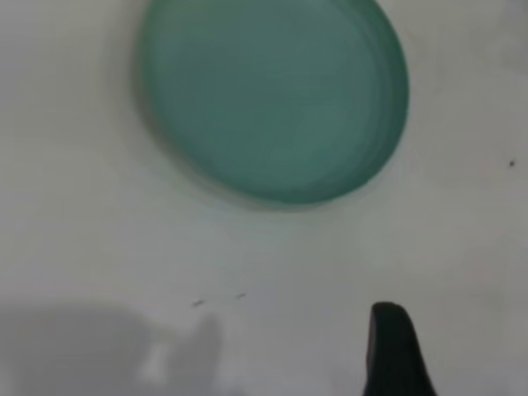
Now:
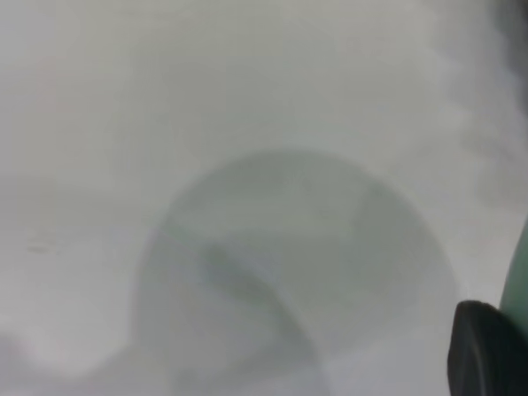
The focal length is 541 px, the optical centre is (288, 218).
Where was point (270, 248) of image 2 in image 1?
[321, 54]
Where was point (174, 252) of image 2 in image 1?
[259, 38]
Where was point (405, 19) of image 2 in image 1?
out of view
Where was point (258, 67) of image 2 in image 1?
out of view
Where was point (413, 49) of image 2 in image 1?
out of view
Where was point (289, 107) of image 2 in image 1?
out of view
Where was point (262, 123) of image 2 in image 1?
out of view
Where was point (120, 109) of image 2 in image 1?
out of view
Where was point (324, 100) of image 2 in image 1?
out of view
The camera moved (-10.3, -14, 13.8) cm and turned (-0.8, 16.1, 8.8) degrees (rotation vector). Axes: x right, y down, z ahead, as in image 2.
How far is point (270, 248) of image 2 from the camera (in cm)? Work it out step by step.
Same point in image 1: (321, 54)
Lens distortion: small
Corrected for the turn = (321, 54) rotated by (0.8, -16.1, -8.8) degrees = (140, 49)
Parallax in y = 49 - 248 = -199 px
Pixels from centre = 49 - 218 = -169 px
Depth = (focal length × move down - pixels from centre × move ahead) / parallax = (541 × (-14) - (-169) × 13.8) / (-199) = (-7574 - (-2332.2)) / (-199) = -5241.8 / (-199) = 26.3 cm
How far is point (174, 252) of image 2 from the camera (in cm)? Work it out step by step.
Same point in image 1: (259, 38)
Lens distortion: small
Corrected for the turn = (259, 38) rotated by (0.8, -16.1, -8.8) degrees = (69, 37)
Parallax in y = 37 - 252 = -215 px
Pixels from centre = 37 - 218 = -181 px
Depth = (focal length × move down - pixels from centre × move ahead) / parallax = (541 × (-14) - (-181) × 13.8) / (-215) = (-7574 - (-2497.8)) / (-215) = -5076.2 / (-215) = 23.6 cm
